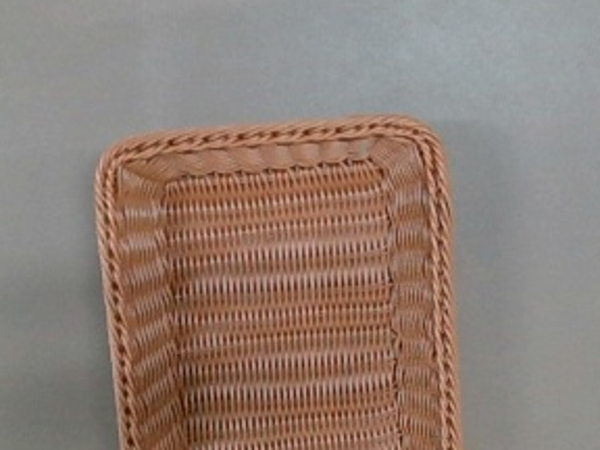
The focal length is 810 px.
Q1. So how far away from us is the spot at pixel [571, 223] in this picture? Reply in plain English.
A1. The camera is 0.612 m from the spot at pixel [571, 223].

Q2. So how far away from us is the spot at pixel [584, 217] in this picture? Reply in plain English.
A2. The camera is 0.611 m from the spot at pixel [584, 217].

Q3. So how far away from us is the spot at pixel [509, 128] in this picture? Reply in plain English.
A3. The camera is 0.606 m from the spot at pixel [509, 128].

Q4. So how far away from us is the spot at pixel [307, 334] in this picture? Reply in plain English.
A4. The camera is 0.621 m from the spot at pixel [307, 334].

